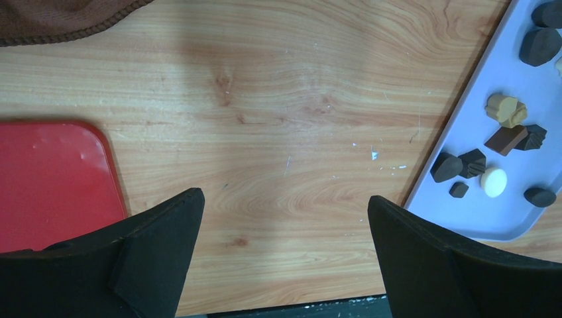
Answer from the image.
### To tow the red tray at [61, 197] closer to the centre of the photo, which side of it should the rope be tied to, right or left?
Right

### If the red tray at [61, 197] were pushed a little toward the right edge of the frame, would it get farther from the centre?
No

